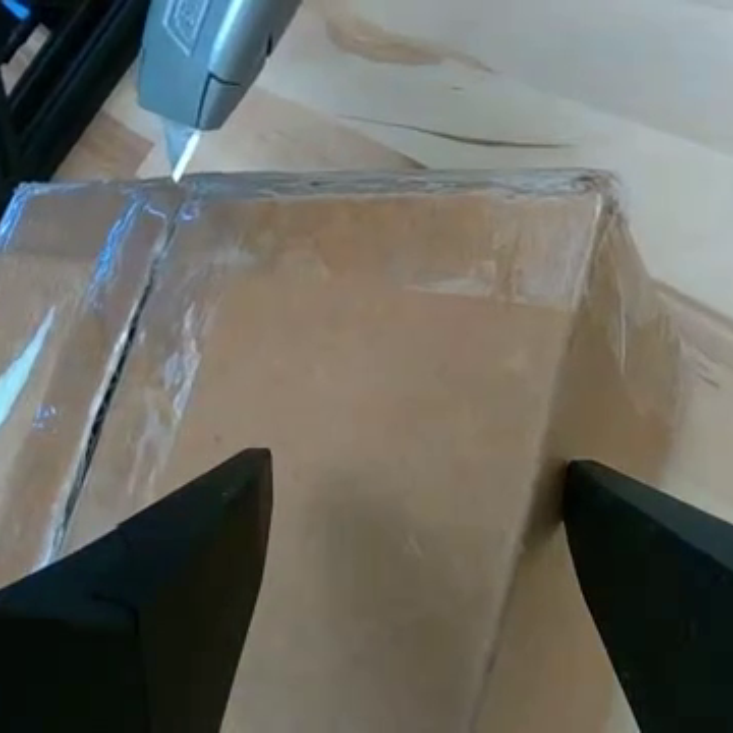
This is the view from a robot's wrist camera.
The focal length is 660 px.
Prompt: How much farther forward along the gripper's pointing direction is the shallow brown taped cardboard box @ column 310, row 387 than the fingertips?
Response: ~2.7 cm

